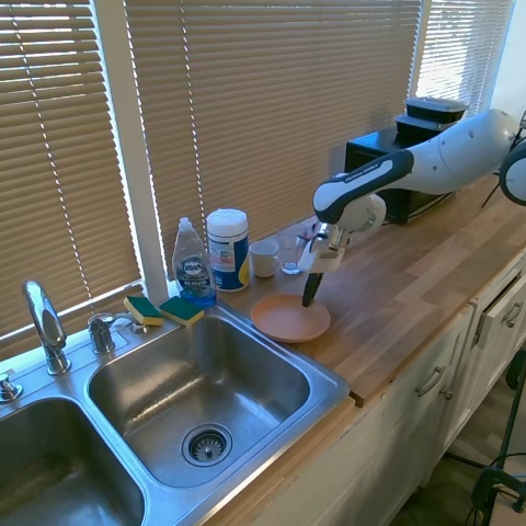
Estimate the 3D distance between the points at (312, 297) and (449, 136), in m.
0.52
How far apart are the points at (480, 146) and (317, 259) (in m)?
0.43
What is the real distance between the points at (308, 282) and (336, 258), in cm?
11.2
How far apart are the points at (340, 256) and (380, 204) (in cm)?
22.9
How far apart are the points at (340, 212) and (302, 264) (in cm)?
16.9
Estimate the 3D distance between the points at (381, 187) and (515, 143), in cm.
23.7
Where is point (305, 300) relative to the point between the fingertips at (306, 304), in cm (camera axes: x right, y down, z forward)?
-0.4, -0.9, -0.7
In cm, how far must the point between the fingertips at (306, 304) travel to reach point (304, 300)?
1.2
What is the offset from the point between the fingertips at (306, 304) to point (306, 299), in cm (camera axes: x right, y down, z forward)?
-0.1, -1.2, -1.0
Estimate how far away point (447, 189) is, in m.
0.84
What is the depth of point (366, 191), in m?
0.89
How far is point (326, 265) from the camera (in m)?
1.12
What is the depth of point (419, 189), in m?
0.85
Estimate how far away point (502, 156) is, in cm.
75.1
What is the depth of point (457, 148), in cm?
77.5
